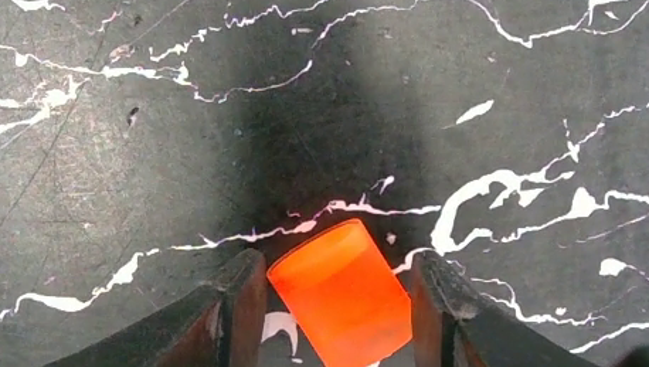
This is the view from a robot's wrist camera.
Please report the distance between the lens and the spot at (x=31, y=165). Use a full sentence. In this image, the depth of the spot at (x=31, y=165) is roughly 14 cm.
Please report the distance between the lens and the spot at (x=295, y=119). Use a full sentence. In this image, the depth of the spot at (x=295, y=119) is roughly 15 cm.
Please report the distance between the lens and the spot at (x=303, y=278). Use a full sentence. In this image, the depth of the spot at (x=303, y=278) is roughly 14 cm.
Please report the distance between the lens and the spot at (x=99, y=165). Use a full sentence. In this image, the depth of the spot at (x=99, y=165) is roughly 15 cm.
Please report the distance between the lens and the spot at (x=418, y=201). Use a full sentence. In this image, the depth of the spot at (x=418, y=201) is roughly 15 cm.
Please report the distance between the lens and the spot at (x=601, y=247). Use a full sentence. In this image, the depth of the spot at (x=601, y=247) is roughly 16 cm.
